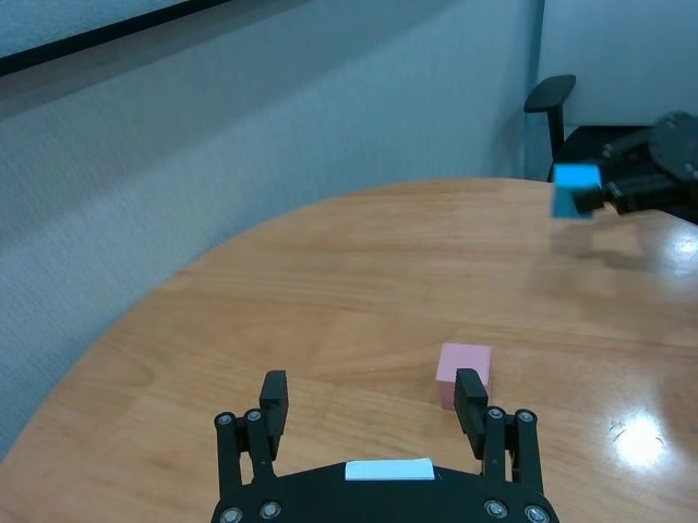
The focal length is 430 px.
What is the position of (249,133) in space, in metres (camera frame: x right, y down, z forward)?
(-0.120, -0.168, 0.541)

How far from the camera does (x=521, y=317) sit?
12.51 inches

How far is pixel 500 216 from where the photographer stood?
1.397ft

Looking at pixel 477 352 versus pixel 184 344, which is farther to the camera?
pixel 184 344

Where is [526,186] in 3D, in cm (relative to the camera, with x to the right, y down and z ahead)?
(19.4, -8.4, 45.5)

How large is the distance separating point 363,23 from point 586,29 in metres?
0.745

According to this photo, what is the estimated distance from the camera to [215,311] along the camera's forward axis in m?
0.422

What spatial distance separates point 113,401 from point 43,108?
262mm

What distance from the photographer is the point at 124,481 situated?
0.292 meters

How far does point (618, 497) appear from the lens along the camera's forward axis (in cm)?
21.1

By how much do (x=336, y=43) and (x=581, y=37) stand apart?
2.660 ft

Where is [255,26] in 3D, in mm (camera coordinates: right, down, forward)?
(-107, -290, 515)

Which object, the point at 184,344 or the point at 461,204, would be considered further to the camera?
the point at 461,204

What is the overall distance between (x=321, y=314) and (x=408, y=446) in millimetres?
148

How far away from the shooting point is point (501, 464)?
122 mm

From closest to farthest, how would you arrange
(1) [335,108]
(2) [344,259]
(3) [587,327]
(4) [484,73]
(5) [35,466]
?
1. (3) [587,327]
2. (5) [35,466]
3. (2) [344,259]
4. (1) [335,108]
5. (4) [484,73]

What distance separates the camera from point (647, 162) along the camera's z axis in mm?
299

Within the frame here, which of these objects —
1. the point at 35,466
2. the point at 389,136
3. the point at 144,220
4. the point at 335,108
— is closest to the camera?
the point at 35,466

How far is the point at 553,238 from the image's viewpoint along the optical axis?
37.9cm

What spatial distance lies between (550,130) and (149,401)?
3.841 ft

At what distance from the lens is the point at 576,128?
1.214 m

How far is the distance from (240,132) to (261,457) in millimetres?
471
